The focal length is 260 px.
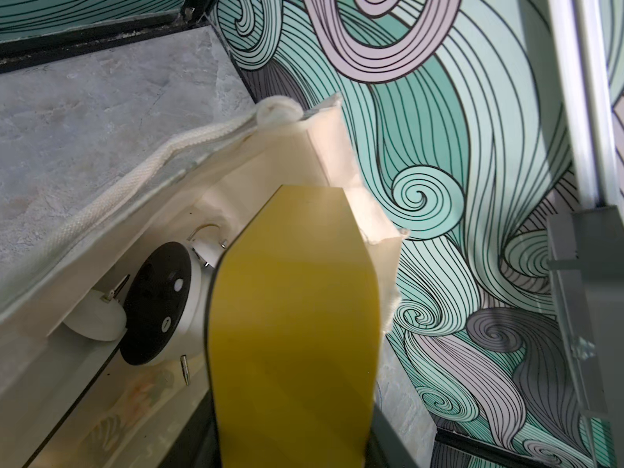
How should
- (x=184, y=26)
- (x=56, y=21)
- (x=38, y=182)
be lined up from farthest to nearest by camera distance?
1. (x=184, y=26)
2. (x=56, y=21)
3. (x=38, y=182)

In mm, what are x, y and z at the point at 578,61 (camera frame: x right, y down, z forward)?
(252, -154, 283)

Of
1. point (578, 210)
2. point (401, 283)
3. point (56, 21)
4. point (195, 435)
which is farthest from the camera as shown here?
point (401, 283)

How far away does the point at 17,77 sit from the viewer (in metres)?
0.241

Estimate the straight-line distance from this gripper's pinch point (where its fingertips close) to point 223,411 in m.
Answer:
0.035

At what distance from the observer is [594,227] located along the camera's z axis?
0.319 metres

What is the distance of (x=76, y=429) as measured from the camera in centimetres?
22.0

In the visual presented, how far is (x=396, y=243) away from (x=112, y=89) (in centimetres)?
37.6

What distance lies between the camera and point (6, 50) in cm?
25.6

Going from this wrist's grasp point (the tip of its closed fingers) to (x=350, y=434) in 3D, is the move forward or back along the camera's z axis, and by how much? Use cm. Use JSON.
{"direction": "back", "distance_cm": 2.7}

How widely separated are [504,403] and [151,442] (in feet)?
2.546

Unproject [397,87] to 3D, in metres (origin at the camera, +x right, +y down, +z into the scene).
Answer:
(0.120, -0.195, 0.393)

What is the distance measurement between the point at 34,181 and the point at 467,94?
0.508 metres

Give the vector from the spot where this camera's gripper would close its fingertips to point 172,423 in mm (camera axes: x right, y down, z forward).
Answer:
(-106, 95, 110)

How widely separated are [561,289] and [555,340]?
30.2 cm

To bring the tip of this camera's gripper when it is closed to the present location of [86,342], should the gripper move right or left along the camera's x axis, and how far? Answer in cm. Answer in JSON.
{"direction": "left", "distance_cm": 15.3}

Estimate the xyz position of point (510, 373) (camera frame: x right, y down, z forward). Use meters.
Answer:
(0.420, 0.279, 0.603)

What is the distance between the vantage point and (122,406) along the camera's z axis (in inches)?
9.32

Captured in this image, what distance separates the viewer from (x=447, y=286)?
0.553 m

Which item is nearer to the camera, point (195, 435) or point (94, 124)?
point (195, 435)

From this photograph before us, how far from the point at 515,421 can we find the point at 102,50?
41.60 inches

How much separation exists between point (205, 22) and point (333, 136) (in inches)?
17.38

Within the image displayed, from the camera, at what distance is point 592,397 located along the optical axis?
1.113 ft

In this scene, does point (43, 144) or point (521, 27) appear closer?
point (43, 144)

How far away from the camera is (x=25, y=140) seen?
0.779 ft

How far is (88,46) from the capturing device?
11.98 inches

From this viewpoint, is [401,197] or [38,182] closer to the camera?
[38,182]
